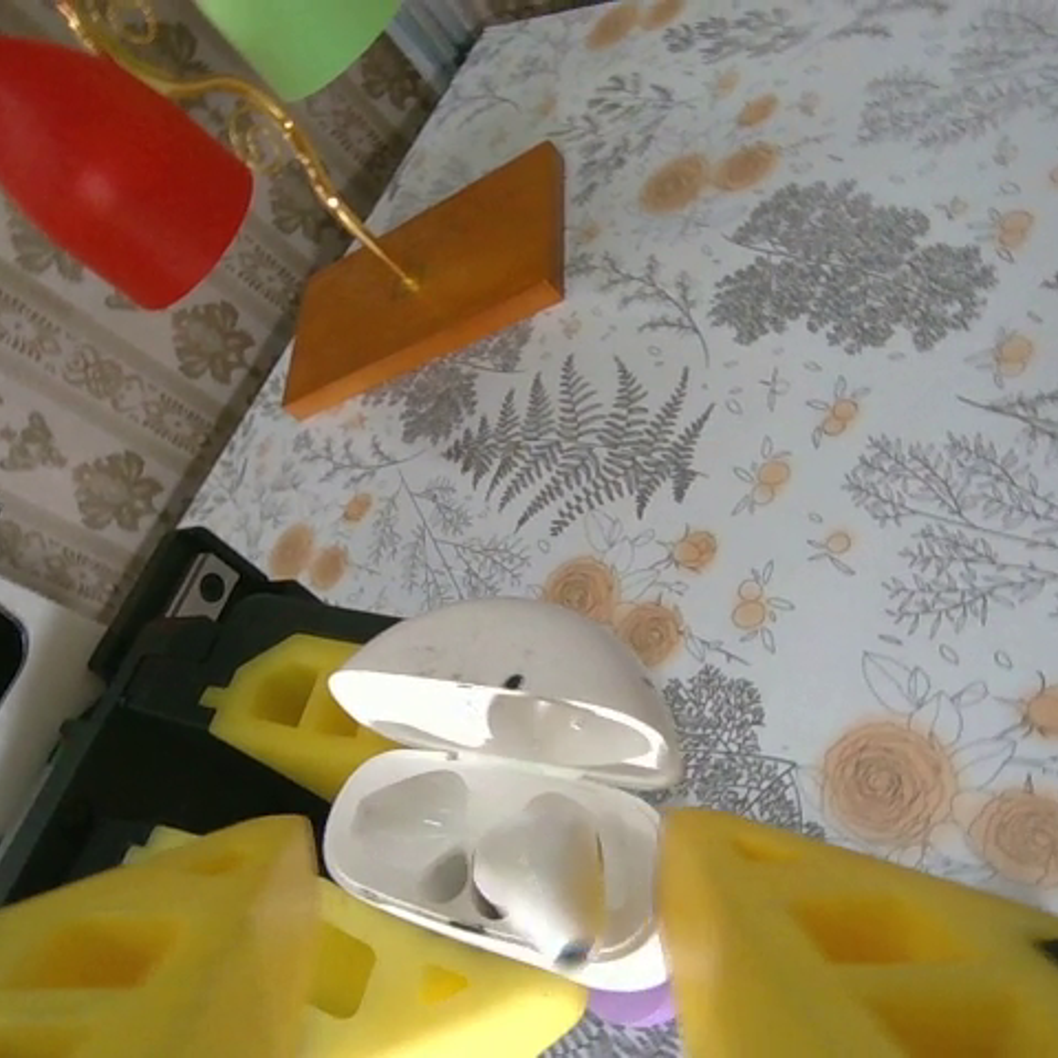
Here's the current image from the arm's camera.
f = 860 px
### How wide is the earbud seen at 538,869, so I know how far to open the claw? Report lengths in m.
0.015

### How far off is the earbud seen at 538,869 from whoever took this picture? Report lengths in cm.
9.5

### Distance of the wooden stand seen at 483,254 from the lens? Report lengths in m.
0.515

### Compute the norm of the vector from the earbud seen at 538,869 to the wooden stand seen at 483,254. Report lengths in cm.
46.6

